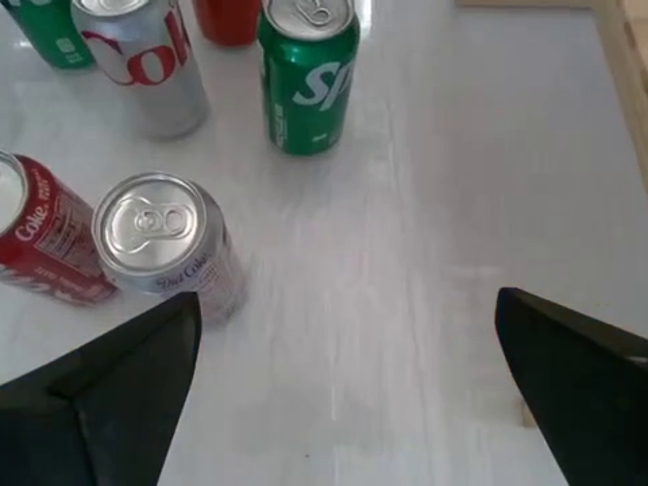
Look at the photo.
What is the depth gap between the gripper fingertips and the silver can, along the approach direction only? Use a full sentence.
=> Looking down the gripper's axis, the fingertips are behind the silver can by 9.4 centimeters.
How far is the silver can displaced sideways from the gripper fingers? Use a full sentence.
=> In the left-right direction, the silver can is displaced from the claw by 7.8 centimeters left.
